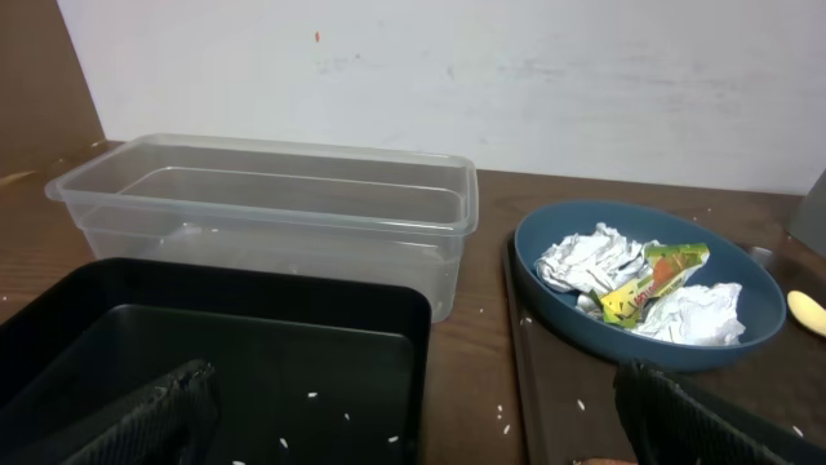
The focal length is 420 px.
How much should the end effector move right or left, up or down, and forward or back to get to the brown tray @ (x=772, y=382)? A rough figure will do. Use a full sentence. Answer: From the current fingertip position, the brown tray is reached by moving 26 cm right, 16 cm down and 15 cm forward.
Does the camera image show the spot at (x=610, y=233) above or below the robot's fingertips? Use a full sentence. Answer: In the camera image, the spot at (x=610, y=233) is above the robot's fingertips.
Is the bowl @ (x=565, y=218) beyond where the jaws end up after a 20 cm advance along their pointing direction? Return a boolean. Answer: true
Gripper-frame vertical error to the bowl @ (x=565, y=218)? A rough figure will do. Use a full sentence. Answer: In the gripper's own frame, the vertical correction needed to align with the bowl @ (x=565, y=218) is 10 cm down.
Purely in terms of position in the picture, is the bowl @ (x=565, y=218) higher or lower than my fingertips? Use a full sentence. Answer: The bowl @ (x=565, y=218) is higher in the picture.
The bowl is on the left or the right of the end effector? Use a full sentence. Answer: Measured against the claw, the bowl lies right.
